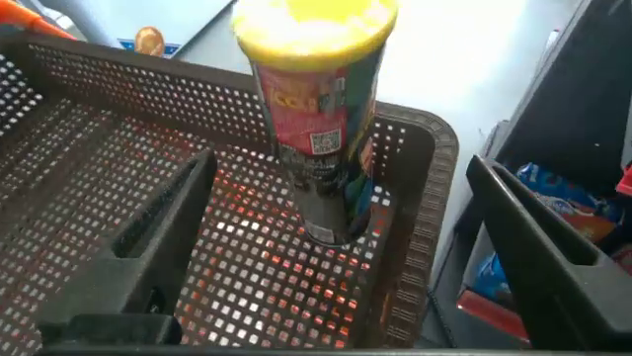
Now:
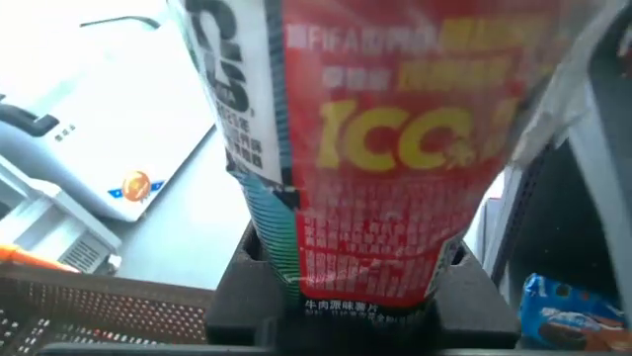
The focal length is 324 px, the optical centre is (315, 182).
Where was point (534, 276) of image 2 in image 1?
[530, 164]
